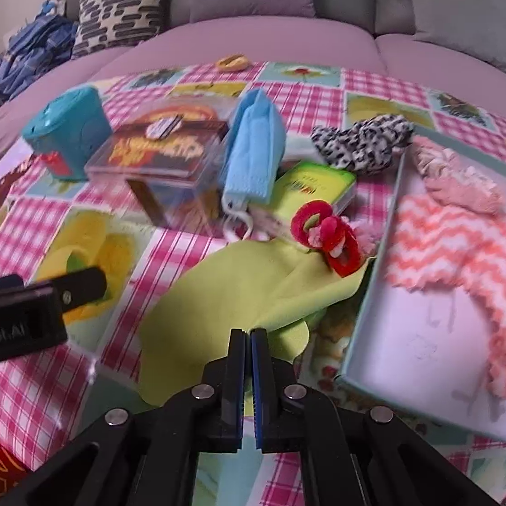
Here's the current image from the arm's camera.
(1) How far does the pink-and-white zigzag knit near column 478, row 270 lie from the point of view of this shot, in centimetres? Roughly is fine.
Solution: 13 centimetres
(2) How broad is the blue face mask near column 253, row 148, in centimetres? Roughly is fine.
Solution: 4 centimetres
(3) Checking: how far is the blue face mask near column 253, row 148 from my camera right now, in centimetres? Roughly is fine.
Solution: 16 centimetres
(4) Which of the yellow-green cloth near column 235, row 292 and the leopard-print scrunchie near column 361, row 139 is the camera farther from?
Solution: The leopard-print scrunchie
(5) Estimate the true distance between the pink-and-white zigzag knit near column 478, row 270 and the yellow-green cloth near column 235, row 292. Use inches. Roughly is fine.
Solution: 6 inches
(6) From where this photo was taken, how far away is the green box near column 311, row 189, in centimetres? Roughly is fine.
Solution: 17 centimetres
